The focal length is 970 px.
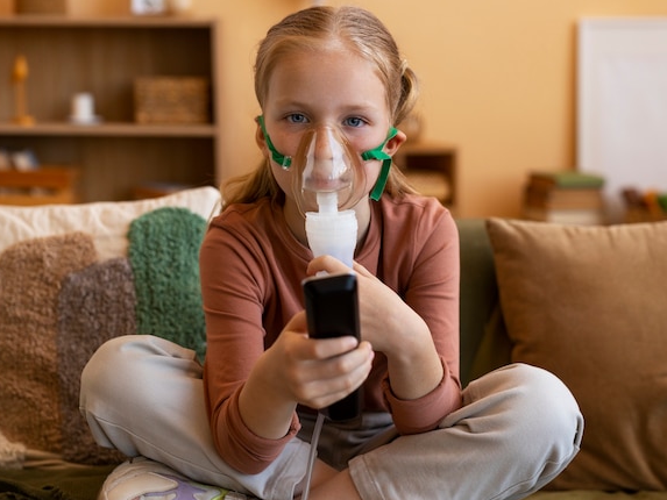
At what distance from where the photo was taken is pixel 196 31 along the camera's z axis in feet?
13.2

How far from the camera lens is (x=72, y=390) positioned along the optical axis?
1576 mm

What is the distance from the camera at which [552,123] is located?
13.4 ft

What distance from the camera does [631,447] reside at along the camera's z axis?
4.98 ft

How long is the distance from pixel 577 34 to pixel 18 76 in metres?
2.27

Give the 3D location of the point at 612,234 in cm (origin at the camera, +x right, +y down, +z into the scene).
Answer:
(48, -3, 167)

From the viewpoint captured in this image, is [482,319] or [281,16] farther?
[281,16]

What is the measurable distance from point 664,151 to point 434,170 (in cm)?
98

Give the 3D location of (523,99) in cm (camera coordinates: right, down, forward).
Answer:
(80, -64, 409)

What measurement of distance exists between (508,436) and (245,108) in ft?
9.86

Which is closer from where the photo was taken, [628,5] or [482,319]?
[482,319]

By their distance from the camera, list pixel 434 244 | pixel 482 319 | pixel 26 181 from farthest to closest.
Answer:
pixel 26 181
pixel 482 319
pixel 434 244

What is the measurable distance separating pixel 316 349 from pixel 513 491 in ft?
1.36

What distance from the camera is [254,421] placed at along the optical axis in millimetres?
1204

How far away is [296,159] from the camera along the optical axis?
1.25m

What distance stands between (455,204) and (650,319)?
220 cm

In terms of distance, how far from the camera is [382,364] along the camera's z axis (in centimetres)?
145

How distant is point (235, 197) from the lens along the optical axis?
4.98 feet

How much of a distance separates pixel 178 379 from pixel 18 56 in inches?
119

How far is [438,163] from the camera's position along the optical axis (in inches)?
156

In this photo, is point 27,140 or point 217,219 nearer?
point 217,219

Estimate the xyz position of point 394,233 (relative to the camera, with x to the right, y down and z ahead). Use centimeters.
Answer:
(9, -3, 144)

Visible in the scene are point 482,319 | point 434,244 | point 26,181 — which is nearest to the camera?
point 434,244
